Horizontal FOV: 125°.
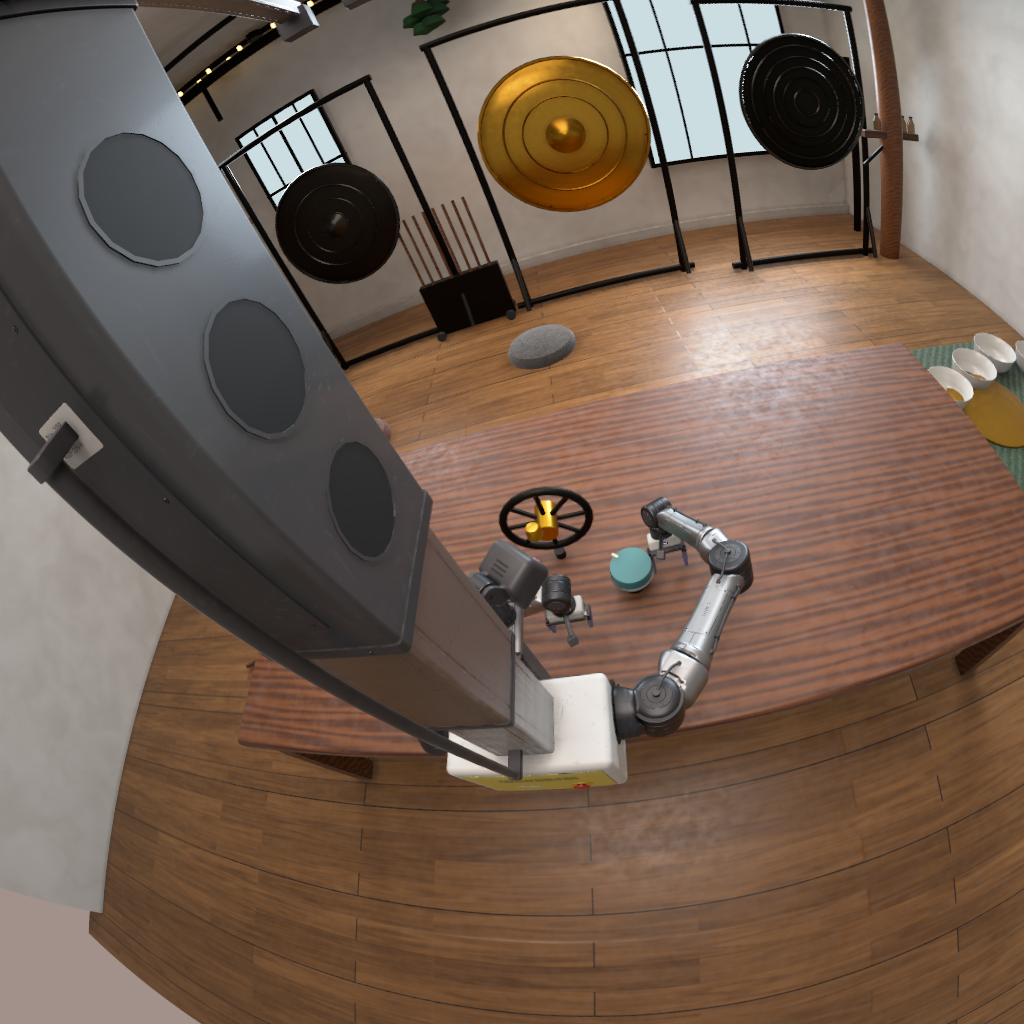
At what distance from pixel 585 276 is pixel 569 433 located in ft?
11.856

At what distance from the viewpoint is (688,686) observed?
789 mm

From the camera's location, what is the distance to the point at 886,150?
249.4 cm

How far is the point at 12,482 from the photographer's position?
6.791 ft

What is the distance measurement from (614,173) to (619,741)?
423.5 centimetres

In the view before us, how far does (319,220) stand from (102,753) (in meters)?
5.005

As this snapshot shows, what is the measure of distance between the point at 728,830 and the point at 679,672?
4.022 feet

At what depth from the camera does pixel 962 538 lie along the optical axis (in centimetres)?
101.6

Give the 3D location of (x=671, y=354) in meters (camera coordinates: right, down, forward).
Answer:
(1.218, -1.203, 3.308)

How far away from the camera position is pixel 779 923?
1068 millimetres

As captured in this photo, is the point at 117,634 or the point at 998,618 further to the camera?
the point at 117,634

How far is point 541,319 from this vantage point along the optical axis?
168.61 inches

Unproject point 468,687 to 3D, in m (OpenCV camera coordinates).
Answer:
(-0.043, 0.173, 0.439)

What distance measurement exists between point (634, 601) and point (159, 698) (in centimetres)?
370.6

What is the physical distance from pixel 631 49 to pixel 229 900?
6643mm

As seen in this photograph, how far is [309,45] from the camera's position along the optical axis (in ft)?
9.768

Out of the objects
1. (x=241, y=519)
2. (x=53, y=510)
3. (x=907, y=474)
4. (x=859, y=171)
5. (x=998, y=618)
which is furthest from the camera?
(x=859, y=171)

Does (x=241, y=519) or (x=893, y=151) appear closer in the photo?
(x=241, y=519)

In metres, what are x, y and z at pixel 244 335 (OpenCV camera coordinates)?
(-0.147, -0.097, 0.216)

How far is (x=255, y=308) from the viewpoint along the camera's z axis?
0.743 ft

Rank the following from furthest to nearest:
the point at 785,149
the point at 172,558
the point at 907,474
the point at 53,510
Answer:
the point at 785,149 > the point at 53,510 > the point at 907,474 > the point at 172,558

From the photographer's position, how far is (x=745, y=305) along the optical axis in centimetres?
345.1

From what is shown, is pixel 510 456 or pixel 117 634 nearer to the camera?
pixel 510 456
